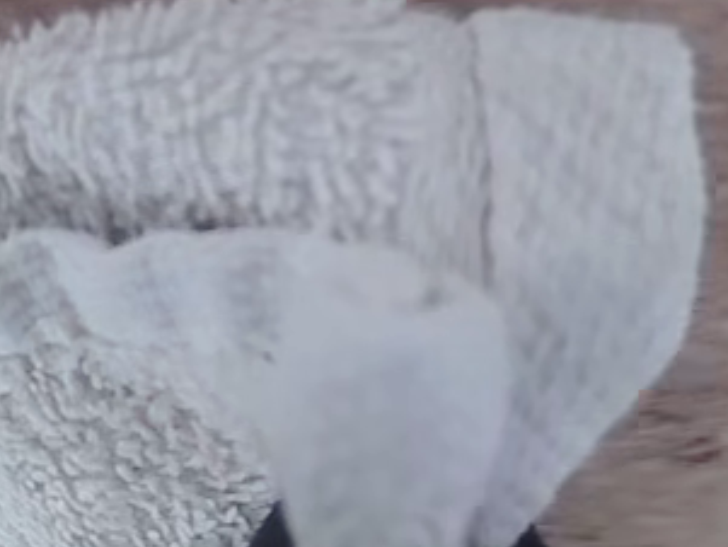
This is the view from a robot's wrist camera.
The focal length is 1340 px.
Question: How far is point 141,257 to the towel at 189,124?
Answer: 0.9 centimetres.

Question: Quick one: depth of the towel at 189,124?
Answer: 8.3 centimetres.

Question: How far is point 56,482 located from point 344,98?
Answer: 3.3 centimetres.

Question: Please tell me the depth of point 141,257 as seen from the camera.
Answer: 8.3 centimetres.

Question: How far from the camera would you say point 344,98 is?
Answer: 8.4 centimetres.

